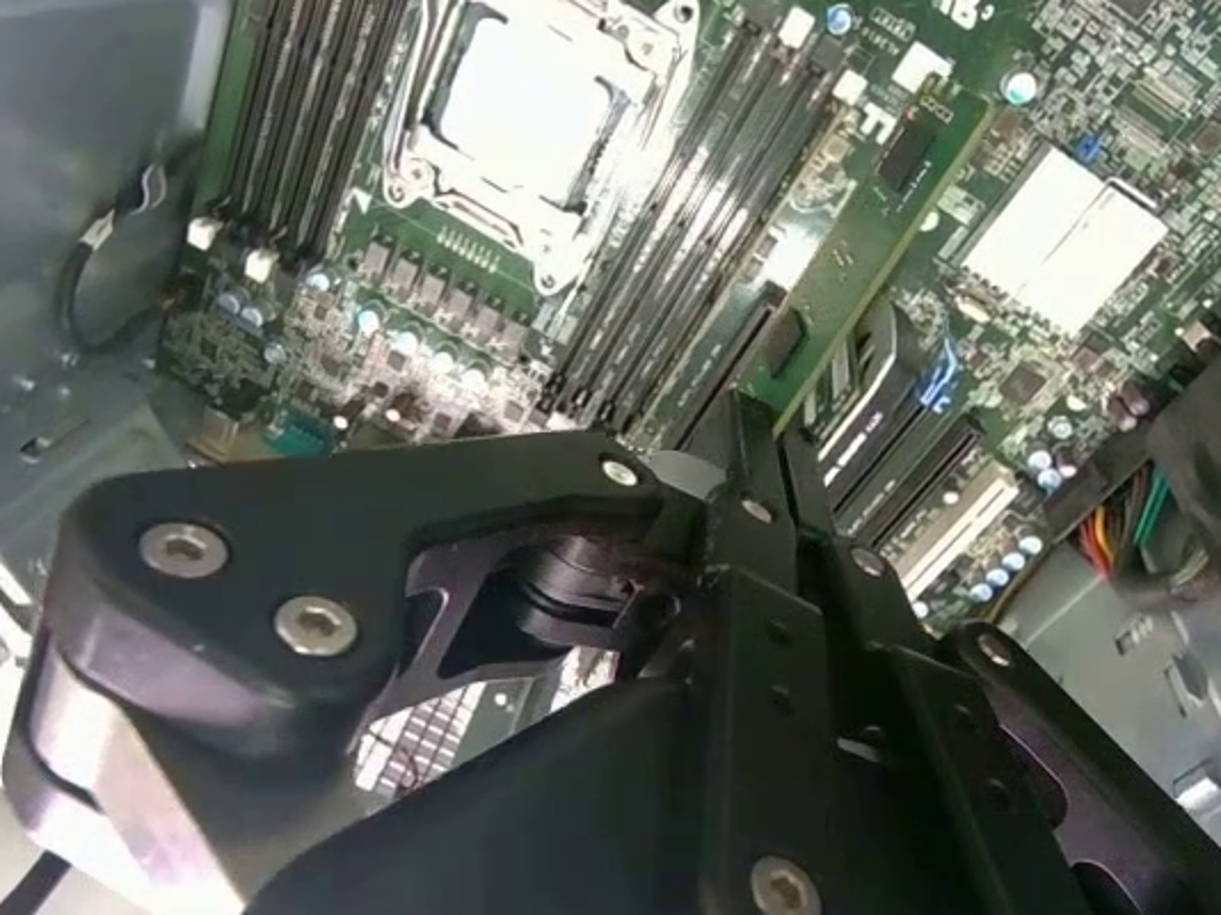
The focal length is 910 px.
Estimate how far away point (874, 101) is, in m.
0.263
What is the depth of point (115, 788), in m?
0.071
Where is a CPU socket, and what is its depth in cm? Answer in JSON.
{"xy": [543, 88], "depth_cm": 26.5}
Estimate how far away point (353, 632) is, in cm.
7.3
